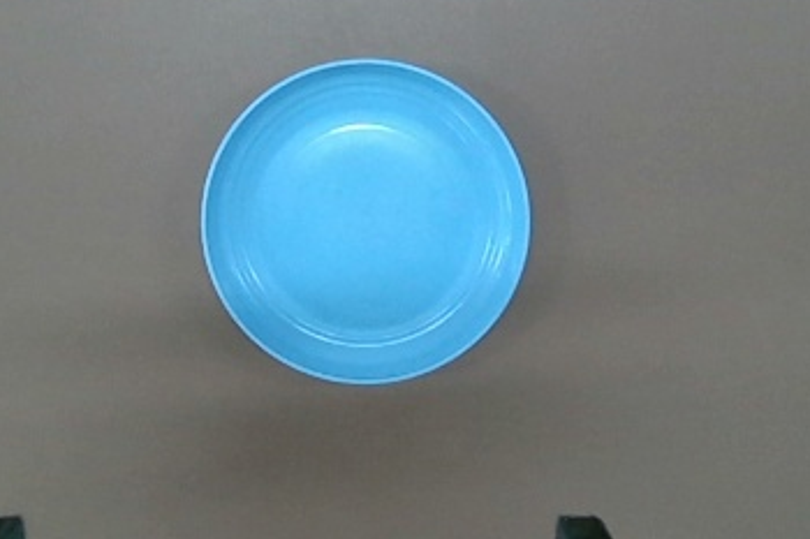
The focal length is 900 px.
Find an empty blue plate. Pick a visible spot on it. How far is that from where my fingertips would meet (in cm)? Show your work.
Where the fingertips would meet: pixel (293, 536), depth ≈ 16.4 cm
Empty blue plate: pixel (366, 225), depth ≈ 55.7 cm
Forward = object depth − fingertip depth = 55.7 − 16.4 = 39.3 cm
Right of the fingertips ≈ 2.1 cm
Down from the fingertips ≈ -4.5 cm
Straight-line distance = √(forward² + right² + down²) = √(39.3² + 2.1² + (-4.5)²) = 39.6 cm
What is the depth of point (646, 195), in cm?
56.0
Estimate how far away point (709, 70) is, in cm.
55.1
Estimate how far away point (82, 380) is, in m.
0.57
